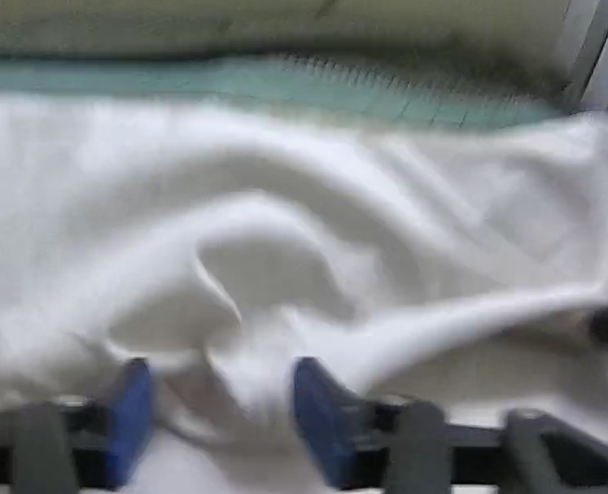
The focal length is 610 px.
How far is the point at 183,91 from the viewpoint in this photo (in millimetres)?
418

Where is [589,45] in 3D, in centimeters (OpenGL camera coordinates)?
(37.5, 25.3, -69.0)

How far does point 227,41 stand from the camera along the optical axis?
48.0cm

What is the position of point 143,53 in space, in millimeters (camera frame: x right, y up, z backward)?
(-123, 152, -446)

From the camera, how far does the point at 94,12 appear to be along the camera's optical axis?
45.9 cm

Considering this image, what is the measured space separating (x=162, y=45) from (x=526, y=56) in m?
0.435

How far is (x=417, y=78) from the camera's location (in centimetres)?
59.2

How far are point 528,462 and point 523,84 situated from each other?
662 mm

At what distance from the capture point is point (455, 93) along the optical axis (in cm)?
60.0

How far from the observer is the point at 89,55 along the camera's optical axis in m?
0.427

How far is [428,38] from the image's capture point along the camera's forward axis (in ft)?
1.969

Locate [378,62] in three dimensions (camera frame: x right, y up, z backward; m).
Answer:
(0.075, 0.179, -0.573)

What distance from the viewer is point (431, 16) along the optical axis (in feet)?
2.033

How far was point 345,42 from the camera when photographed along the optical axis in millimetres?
547
